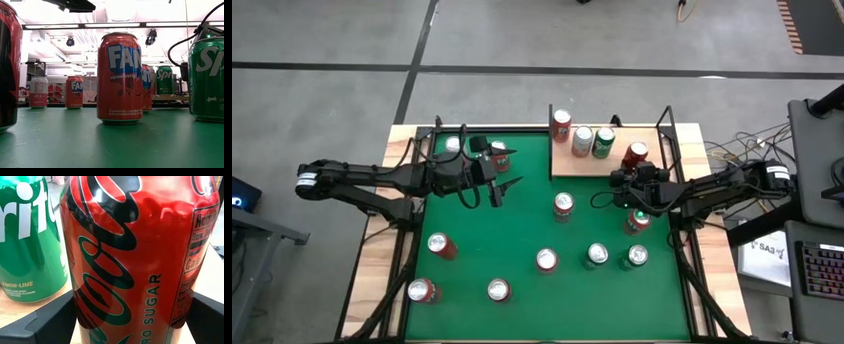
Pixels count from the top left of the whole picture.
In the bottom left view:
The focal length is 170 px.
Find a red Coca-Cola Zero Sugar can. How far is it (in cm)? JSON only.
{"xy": [134, 254], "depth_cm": 5.6}
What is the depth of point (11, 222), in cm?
11.4
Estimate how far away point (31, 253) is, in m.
0.133
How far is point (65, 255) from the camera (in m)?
0.175
